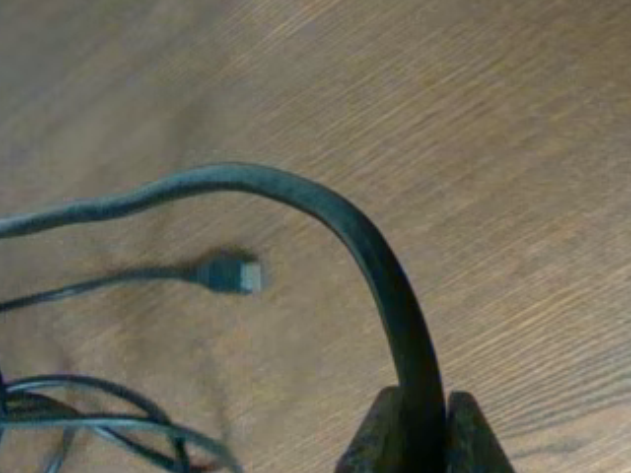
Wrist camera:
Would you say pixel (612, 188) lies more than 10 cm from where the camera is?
yes
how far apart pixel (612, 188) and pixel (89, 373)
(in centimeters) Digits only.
32.7
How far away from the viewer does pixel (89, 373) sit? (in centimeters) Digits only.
42.7
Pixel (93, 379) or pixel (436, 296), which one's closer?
pixel (436, 296)
